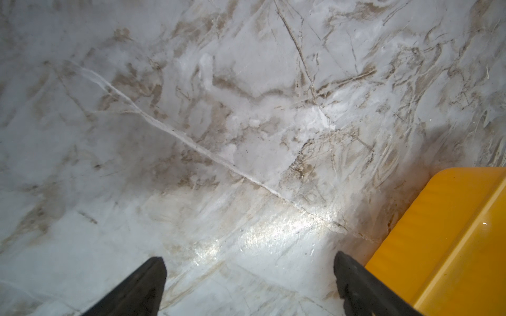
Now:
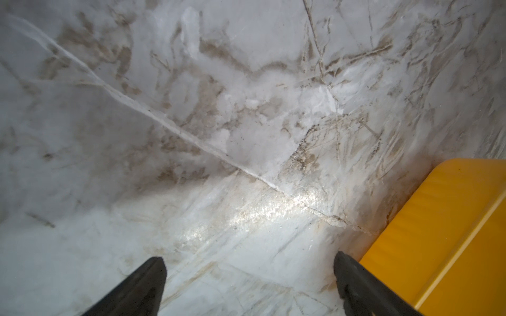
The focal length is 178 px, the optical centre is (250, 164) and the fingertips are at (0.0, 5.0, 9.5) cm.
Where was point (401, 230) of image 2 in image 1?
[401, 236]
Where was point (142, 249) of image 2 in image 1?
[163, 246]
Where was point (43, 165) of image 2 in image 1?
[93, 173]
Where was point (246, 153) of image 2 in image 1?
[250, 164]
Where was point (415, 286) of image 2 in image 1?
[415, 289]
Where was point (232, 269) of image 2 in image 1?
[239, 269]
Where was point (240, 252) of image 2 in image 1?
[246, 253]
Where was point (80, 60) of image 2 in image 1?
[126, 96]
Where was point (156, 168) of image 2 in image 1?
[177, 176]
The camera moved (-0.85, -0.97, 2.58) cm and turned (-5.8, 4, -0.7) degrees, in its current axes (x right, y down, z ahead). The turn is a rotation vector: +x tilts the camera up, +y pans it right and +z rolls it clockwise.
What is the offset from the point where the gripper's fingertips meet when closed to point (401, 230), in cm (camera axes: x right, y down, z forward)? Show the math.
Match in image 1: (401, 236)
Lens distortion: small
With the camera's turn undone = (401, 236) rotated by (5.8, -4, 0.7) degrees = (376, 214)
Shift in x = 376 − 401 = -25 px
Pixels from centre = 376 − 250 = 126 px
Depth = (focal length × move right − pixels from centre × move ahead) ÷ shift = (178 × (-0.85) − 126 × 2.58) ÷ (-25) = (-151.3 − 325.08) ÷ (-25) = -476.38 ÷ (-25) = 19.1 cm
Right of the camera ≈ 16.4 cm
Down from the camera ≈ 6.6 cm
Offset = (right, down, depth) − fingertips = (16.4, 6.6, 19.1) − (0.0, 5.0, 9.5) = (16.4, 1.6, 9.6) cm
Would closing now pinch that exact spot? no
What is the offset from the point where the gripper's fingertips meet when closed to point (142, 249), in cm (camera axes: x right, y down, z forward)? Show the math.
Match in image 1: (163, 246)
Lens distortion: small
With the camera's turn undone = (163, 246) rotated by (5.8, -4, 0.7) degrees = (150, 226)
Shift in y = 226 − 249 = -23 px
Pixels from centre = 226 − 164 = 62 px
Depth = (focal length × move down − pixels from centre × move ahead) ÷ shift = (178 × (-0.97) − 62 × 2.58) ÷ (-23) = (-172.66 − 159.96) ÷ (-23) = -332.62 ÷ (-23) = 14.5 cm
Right of the camera ≈ -8.7 cm
Down from the camera ≈ 6.5 cm
Offset = (right, down, depth) − fingertips = (-8.7, 6.5, 14.5) − (0.0, 5.0, 9.5) = (-8.7, 1.5, 5.0) cm
Would closing now pinch that exact spot? no
